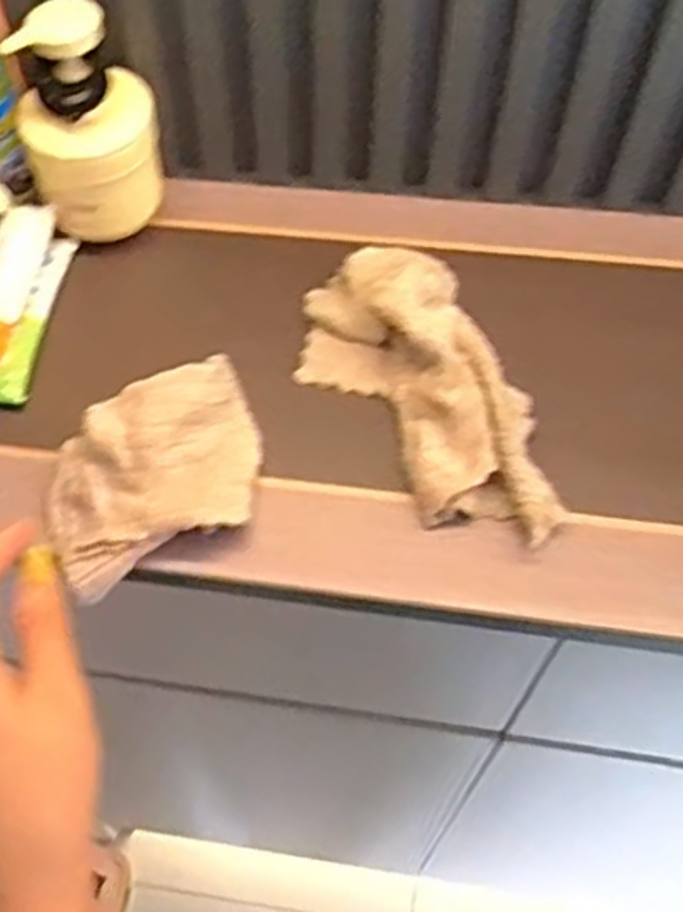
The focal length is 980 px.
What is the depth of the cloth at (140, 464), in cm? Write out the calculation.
Edge pixels: (46, 534), (256, 423)
Real size ~ 12.7 cm
Size in pixels = sqrt((256 - 46)**2 + (534 - 423)**2) = 238 px
Distance from the camera = focal length * real size / size in pixels = 980 * 12.7 / 238 = 52.3 cm
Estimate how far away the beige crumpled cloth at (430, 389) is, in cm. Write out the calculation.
Edge pixels: (329, 278), (554, 532)
Real size ~ 18.7 cm
Size in pixels = sqrt((554 - 329)**2 + (532 - 278)**2) = 339 px
Distance from the camera = focal length * real size / size in pixels = 980 * 18.7 / 339 = 54.1 cm
